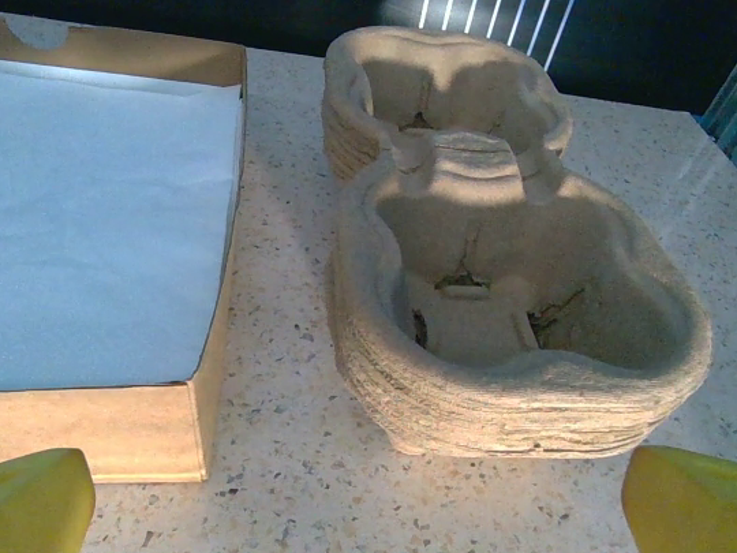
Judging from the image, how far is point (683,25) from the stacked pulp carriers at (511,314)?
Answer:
It comes to 36.9 cm.
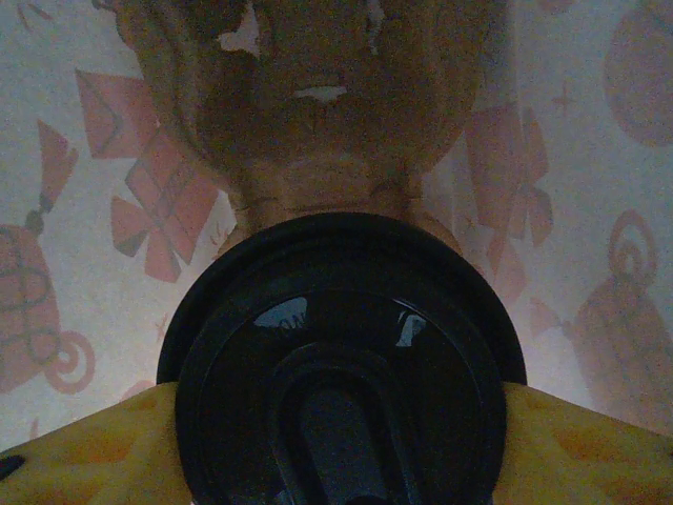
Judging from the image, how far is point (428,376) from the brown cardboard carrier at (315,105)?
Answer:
It comes to 7.1 cm.
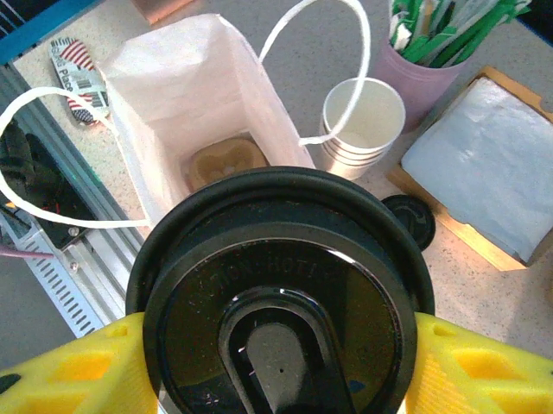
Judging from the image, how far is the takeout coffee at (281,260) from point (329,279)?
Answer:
It comes to 1.2 cm.
